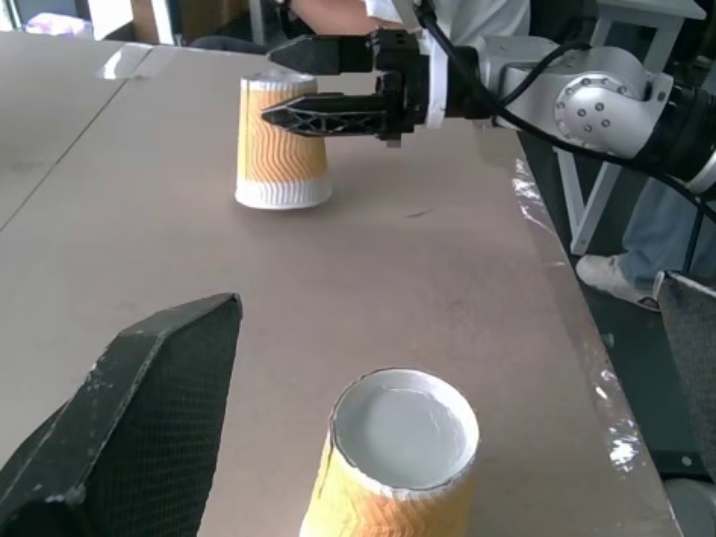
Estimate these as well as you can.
Which one is farther, camera-wise: the surface at [554, 263] or the surface at [432, 82]? -> Looks like the surface at [554, 263].
Which one is closer to the lens, the surface at [401, 64] or the surface at [568, 486], in this image? -> The surface at [568, 486] is nearer the lens.
What's the camera's distance to the surface at [566, 505]? I need it in m. A rough figure will do. -> About 0.27 m.
Please tell me the depth of the surface at [423, 330] as seen from the camera. I need it in m. A rough figure will do. -> Looks like 0.35 m.
